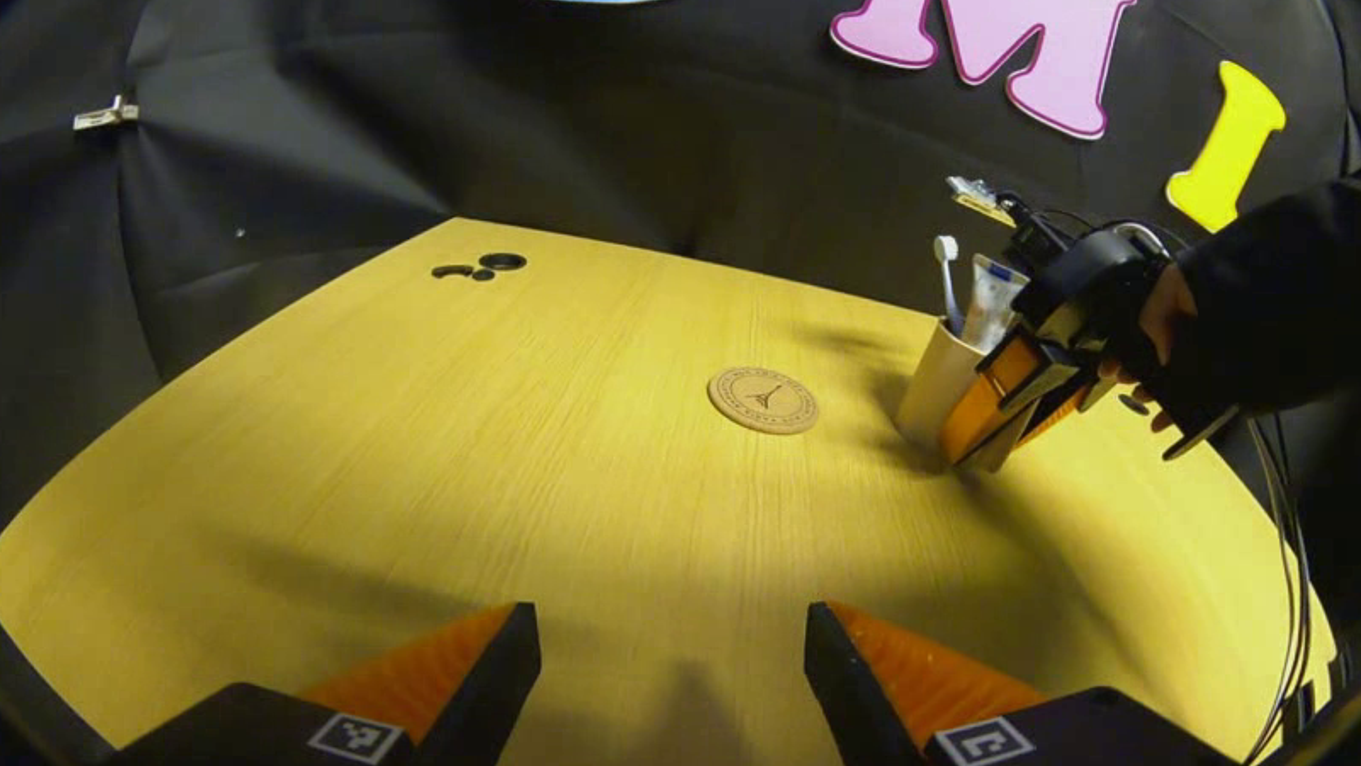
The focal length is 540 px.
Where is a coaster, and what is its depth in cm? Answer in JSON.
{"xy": [760, 398], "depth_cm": 40.7}
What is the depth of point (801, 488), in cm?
32.8
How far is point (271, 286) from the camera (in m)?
0.57
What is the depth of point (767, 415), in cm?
38.9
